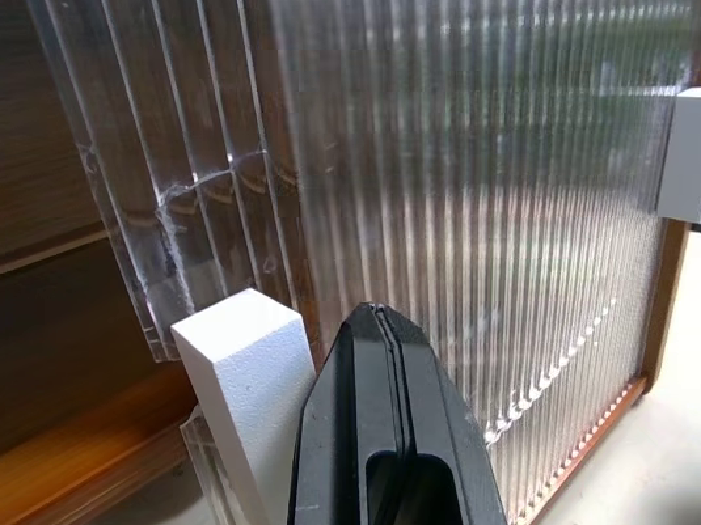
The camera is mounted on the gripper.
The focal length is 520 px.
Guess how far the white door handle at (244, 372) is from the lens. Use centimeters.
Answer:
8 centimeters
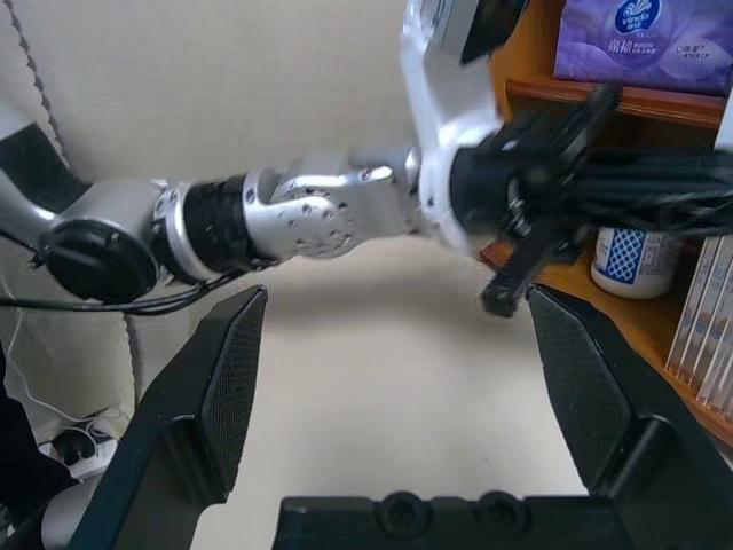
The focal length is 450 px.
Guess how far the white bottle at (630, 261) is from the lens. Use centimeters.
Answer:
36 centimeters
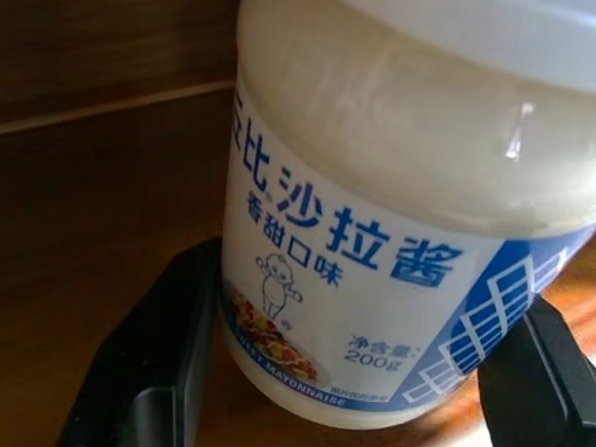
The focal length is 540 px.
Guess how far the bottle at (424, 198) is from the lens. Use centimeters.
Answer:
6 centimeters
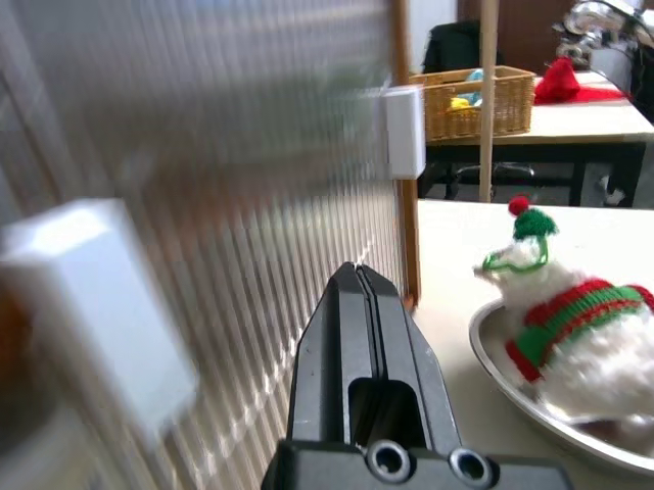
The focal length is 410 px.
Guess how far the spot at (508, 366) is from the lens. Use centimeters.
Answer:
28 centimeters
